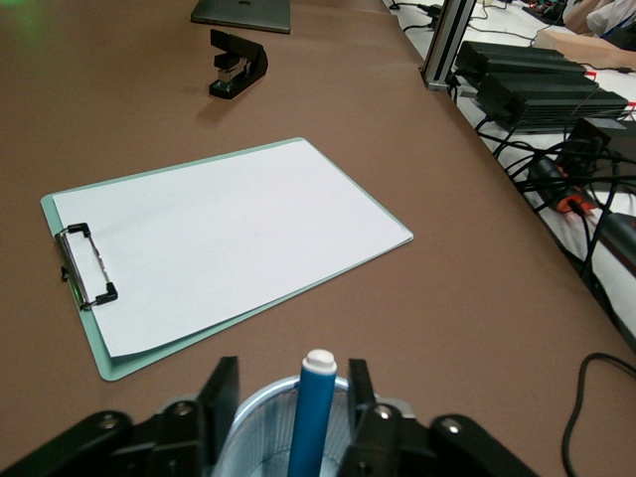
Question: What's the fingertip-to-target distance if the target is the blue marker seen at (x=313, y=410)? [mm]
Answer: 15

